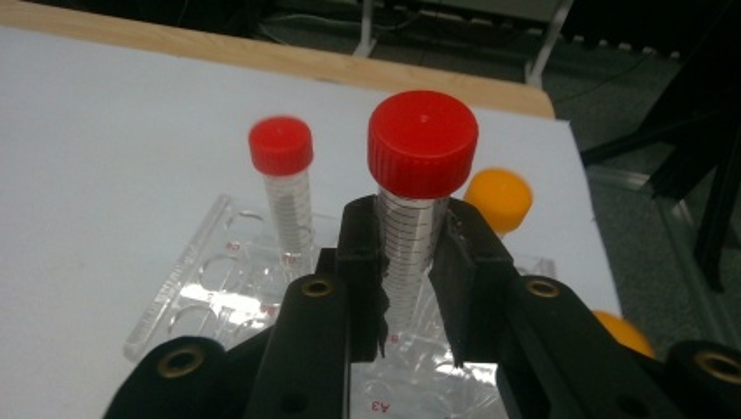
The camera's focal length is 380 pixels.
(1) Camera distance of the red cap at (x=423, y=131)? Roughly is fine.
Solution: 6 cm
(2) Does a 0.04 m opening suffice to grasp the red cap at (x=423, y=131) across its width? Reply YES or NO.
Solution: YES
